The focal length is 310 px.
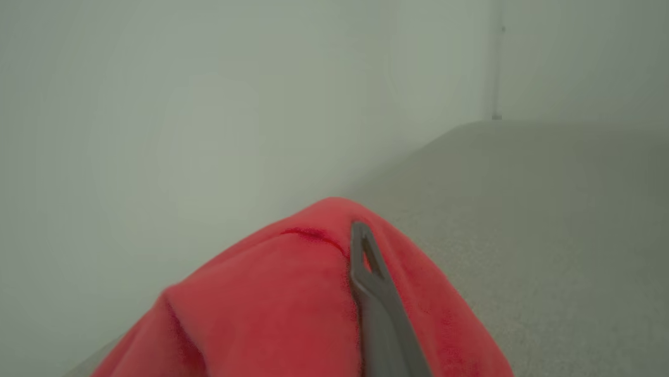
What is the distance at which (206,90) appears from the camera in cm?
46.5

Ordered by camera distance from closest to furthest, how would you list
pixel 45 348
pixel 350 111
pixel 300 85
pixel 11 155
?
pixel 11 155
pixel 45 348
pixel 300 85
pixel 350 111

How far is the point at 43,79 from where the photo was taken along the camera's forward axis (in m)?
0.34

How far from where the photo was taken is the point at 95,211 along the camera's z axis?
399mm

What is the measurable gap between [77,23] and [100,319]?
380mm

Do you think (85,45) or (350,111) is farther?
(350,111)

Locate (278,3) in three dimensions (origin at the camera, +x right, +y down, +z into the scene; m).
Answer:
(-0.089, -0.294, 0.509)

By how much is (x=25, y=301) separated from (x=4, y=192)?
0.14m

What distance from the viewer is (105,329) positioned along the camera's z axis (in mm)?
433

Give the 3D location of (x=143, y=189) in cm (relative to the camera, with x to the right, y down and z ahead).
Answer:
(-26.6, 0.1, 43.4)

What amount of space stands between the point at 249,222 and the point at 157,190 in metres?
0.17

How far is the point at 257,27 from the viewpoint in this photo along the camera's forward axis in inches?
19.50

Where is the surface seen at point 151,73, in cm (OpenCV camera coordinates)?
(-23.7, -14.9, 41.0)

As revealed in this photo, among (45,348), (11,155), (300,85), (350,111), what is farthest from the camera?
(350,111)

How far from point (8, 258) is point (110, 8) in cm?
31.1

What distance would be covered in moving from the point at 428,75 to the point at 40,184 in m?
0.74

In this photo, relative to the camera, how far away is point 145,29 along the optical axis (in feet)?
1.29

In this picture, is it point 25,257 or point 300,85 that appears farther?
point 300,85

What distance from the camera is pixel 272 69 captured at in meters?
0.53

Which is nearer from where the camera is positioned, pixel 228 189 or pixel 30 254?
pixel 30 254

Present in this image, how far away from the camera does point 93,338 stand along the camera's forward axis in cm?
42.2

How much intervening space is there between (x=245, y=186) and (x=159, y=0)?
0.934 ft

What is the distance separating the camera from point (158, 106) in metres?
0.42
